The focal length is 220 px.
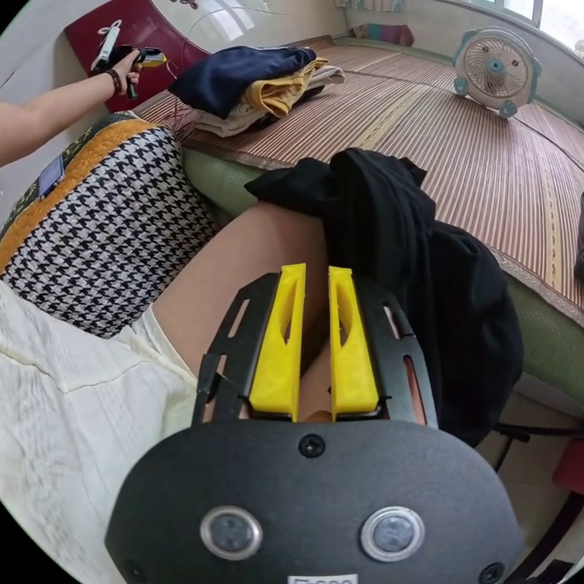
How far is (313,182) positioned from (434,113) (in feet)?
2.19

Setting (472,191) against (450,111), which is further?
(450,111)

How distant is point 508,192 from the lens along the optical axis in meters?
0.34

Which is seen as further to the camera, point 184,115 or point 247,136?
point 184,115

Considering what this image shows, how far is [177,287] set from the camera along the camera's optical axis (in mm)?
321

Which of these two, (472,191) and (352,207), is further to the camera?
(472,191)

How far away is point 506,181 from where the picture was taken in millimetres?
356

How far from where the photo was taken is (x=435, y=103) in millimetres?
533

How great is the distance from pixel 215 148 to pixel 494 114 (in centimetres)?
111.7

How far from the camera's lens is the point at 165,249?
702mm

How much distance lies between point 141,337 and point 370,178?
39.7 centimetres

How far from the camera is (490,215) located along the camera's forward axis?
336 millimetres

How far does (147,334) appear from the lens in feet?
1.01

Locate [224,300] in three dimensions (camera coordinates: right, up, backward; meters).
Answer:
(-0.092, -0.011, -0.301)

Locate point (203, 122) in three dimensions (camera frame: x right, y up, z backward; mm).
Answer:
(-334, 579, -623)

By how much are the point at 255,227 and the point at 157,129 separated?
1.806 ft

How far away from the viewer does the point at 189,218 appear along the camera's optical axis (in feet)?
2.31

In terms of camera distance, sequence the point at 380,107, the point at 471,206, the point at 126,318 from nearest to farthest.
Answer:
1. the point at 471,206
2. the point at 380,107
3. the point at 126,318

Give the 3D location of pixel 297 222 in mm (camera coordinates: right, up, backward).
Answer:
(7, 98, -307)

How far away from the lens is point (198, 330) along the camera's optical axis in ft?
0.98

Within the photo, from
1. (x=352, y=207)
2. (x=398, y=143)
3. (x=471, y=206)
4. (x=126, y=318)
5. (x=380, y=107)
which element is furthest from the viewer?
(x=126, y=318)

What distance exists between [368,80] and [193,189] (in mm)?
895

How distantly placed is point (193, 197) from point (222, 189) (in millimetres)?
151
